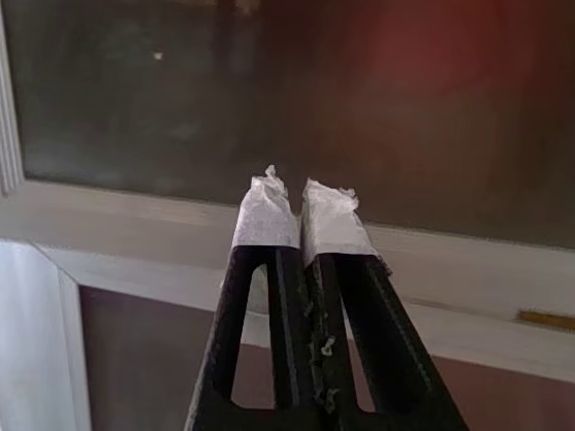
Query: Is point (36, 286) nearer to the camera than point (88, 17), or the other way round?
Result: Point (88, 17) is in front.
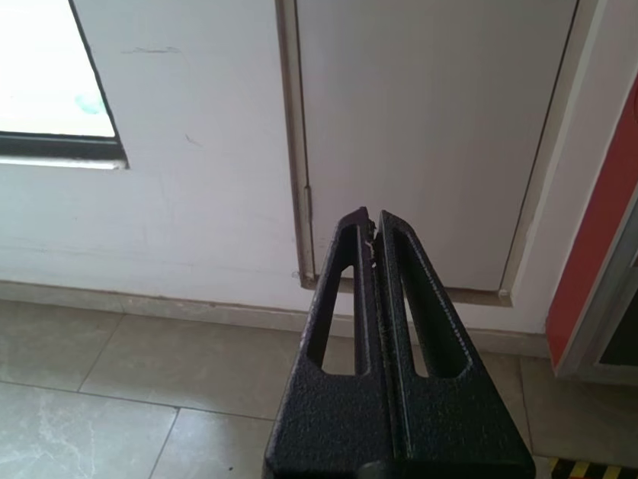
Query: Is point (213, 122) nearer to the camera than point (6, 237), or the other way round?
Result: Point (213, 122) is in front.
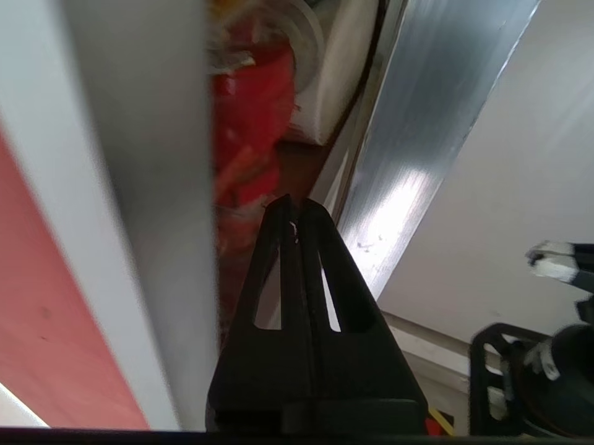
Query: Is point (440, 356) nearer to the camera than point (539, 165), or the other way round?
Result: Point (539, 165) is in front.
